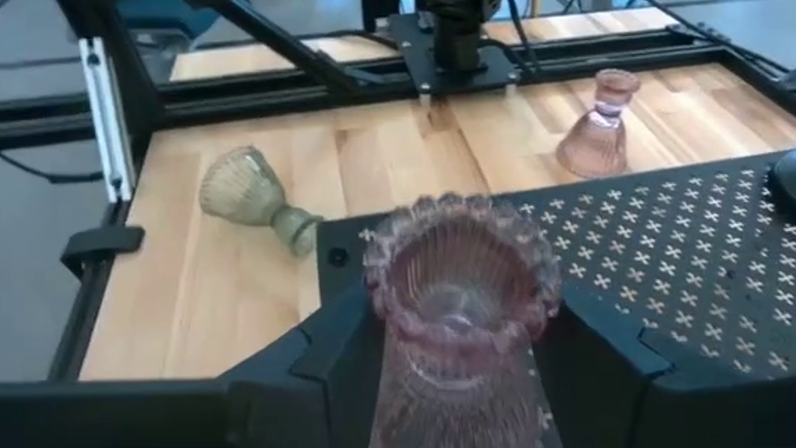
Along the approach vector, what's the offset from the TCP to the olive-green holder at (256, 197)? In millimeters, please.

258 millimeters

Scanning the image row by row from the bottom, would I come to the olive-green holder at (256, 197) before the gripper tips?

no

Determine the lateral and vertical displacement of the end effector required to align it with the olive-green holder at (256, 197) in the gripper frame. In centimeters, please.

left by 14.6 centimeters and down by 6.5 centimeters

